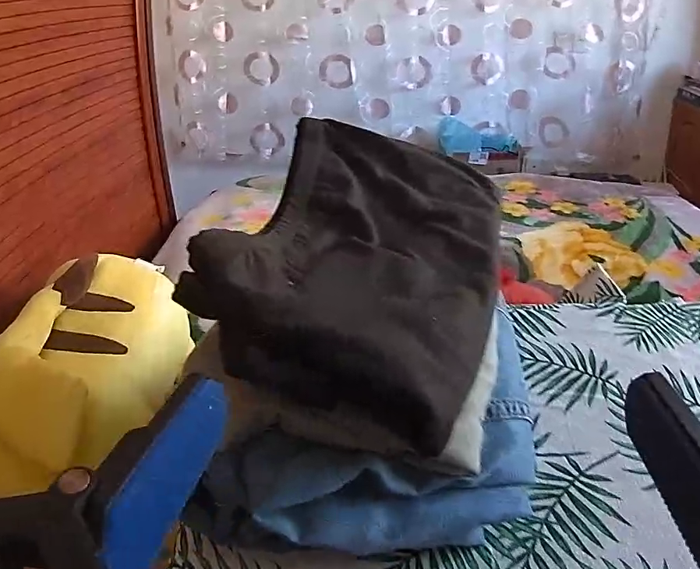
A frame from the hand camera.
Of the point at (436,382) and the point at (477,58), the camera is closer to the point at (436,382).
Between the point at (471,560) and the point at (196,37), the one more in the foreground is the point at (471,560).
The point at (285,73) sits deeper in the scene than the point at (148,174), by 0.76m.
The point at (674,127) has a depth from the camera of 1.72m.
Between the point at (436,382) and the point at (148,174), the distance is 1.07m.
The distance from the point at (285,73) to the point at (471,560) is 1.93m.
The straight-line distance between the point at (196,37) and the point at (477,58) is 1.18m.
